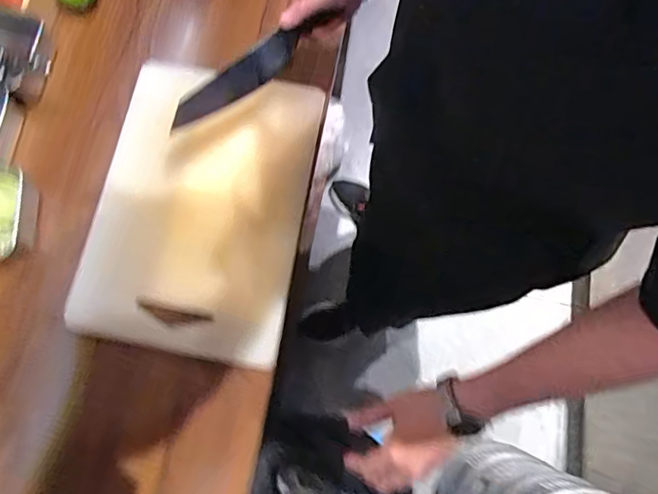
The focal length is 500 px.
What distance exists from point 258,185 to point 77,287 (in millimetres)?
242

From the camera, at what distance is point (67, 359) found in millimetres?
581

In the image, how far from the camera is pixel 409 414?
51.2 cm

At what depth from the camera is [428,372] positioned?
1.331 metres

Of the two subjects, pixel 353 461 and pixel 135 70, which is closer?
pixel 353 461

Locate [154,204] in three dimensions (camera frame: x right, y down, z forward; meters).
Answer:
(-0.212, -0.052, 0.589)

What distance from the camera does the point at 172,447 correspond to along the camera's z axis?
1.800 feet

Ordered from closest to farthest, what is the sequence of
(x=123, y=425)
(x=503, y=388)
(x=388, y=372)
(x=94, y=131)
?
(x=503, y=388) → (x=123, y=425) → (x=94, y=131) → (x=388, y=372)

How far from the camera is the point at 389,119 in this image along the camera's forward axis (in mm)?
1324

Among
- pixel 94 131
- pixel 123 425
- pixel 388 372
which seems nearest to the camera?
pixel 123 425

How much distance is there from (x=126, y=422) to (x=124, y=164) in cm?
29.6

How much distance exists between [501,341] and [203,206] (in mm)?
985

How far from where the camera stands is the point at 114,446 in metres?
0.545

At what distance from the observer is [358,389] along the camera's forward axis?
130.9 centimetres

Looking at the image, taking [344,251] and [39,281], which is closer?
[39,281]

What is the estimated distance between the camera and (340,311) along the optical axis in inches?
53.32

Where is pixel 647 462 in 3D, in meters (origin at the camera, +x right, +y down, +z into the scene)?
(0.644, 0.433, 1.139)

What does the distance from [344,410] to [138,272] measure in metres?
0.848

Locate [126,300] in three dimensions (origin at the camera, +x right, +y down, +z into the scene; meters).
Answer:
(-0.234, 0.061, 0.566)

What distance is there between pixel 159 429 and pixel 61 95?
1.421ft

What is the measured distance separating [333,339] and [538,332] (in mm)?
503

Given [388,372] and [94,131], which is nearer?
[94,131]

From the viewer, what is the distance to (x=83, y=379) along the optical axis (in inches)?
21.75
